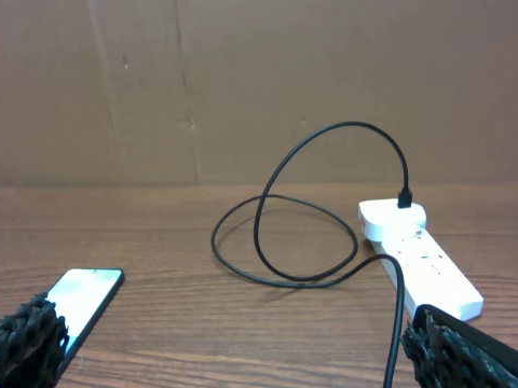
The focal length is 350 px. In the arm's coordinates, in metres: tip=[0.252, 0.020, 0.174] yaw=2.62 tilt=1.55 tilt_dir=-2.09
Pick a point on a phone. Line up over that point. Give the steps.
Phone: pixel (83, 291)
Spot straight below the gripper: below the image
Error right in the image ≈ -0.191 m
Error up in the image ≈ 0.228 m
Image right, in the arm's axes = (cos(yaw), sin(yaw)) = (cos(2.62), sin(2.62)) = (-0.867, 0.498)
Image up, in the arm's axes = (-sin(yaw), cos(yaw)) = (-0.498, -0.867)
Move = error right * image right + error up * image up = -0.191 * (-0.867, 0.498) + 0.228 * (-0.498, -0.867) = (0.052, -0.293) m
Target = tip + move = (0.252, 0.020) + (0.052, -0.293) = (0.304, -0.273) m
Length of the move = sqrt(0.052^2 + (-0.293)^2) = 0.298 m
Lined up before moving (within 0.02 m)? 0.298 >= 0.02, so no
